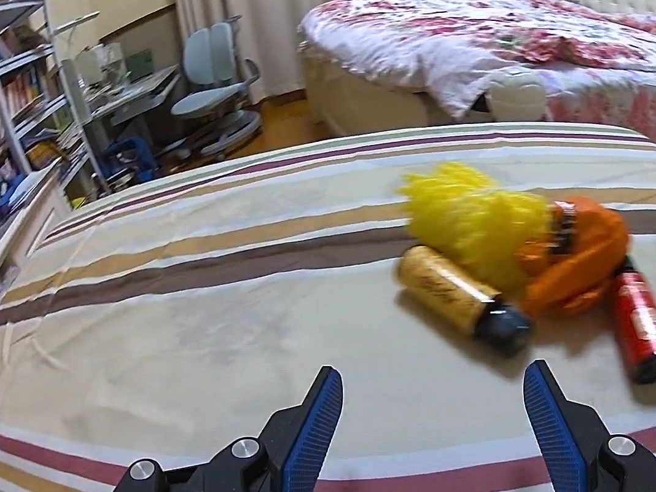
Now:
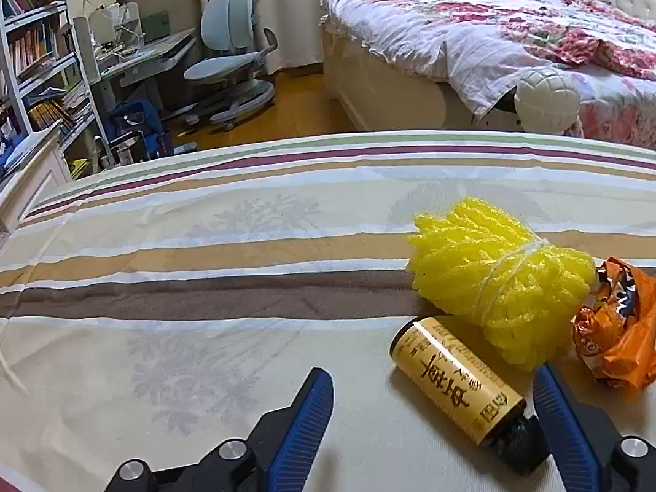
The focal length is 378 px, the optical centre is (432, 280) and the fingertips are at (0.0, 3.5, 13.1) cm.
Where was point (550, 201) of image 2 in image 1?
[518, 169]
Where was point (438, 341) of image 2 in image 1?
[430, 259]
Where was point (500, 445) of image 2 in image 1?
[485, 326]
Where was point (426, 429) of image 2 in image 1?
[427, 331]
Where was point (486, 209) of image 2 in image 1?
[462, 168]
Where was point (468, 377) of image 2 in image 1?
[454, 281]
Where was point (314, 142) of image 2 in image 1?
[313, 147]
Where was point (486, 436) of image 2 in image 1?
[473, 321]
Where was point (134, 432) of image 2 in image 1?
[179, 374]
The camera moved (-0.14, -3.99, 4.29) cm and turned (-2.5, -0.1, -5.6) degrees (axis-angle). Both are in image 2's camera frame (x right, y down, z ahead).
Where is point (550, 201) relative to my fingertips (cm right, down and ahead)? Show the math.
In image 1: (518, 169)
Lens distortion: small
Without the rotation = (518, 169) rotated by (2.5, 0.1, 5.6) degrees = (531, 160)
Disparity in y = 160 − 201 = -41 px
Pixels from centre = 160 − 280 = -120 px
Depth = (focal length × move down − pixels from centre × move ahead) / disparity = (378 × (-3.99) − (-120) × 4.29) / (-41) = (-1508.22 − (-514.8)) / (-41) = -993.42 / (-41) = 24.2 cm
Right of the camera ≈ 8.0 cm
Down from the camera ≈ -5.3 cm
Offset = (right, down, depth) − fingertips = (8.0, -5.3, 24.2) − (0.0, 3.5, 13.1) = (8.0, -8.8, 11.1) cm
Between the fingers? no
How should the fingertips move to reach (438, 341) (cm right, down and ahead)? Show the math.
In image 1: (430, 259)
Lens distortion: small
Without the rotation = (430, 259) rotated by (2.5, 0.1, 5.6) degrees = (434, 242)
Disparity in y = 242 − 341 = -99 px
Pixels from centre = 242 − 280 = -38 px
Depth = (focal length × move down − pixels from centre × move ahead) / disparity = (378 × (-3.99) − (-38) × 4.29) / (-99) = (-1508.22 − (-163.02)) / (-99) = -1345.2 / (-99) = 13.6 cm
Right of the camera = (x − centre x) × depth / focal length = (438 − 432) × 13.6 / 378 = 0.2 cm
Down from the camera = (y − centre y) × depth / focal length = (341 − 280) × 13.6 / 378 = 2.2 cm
Offset = (right, down, depth) − fingertips = (0.2, 2.2, 13.6) − (0.0, 3.5, 13.1) = (0.2, -1.3, 0.5) cm
Between the fingers? maybe
